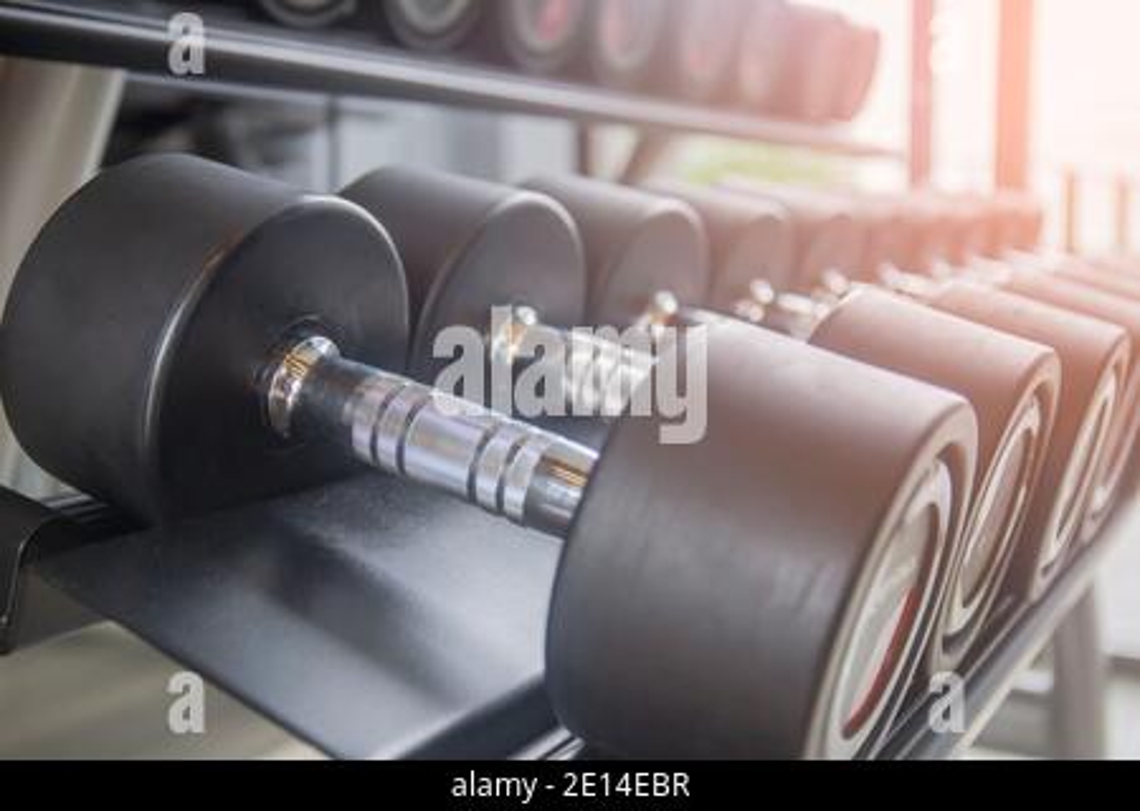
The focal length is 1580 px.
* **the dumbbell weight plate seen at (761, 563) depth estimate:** 47 centimeters
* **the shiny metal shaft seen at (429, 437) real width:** 3 centimeters
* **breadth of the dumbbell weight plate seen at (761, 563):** 15 centimeters
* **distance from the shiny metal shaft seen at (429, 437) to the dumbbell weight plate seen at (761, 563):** 16 centimeters
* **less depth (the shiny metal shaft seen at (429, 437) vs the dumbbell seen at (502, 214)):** the shiny metal shaft
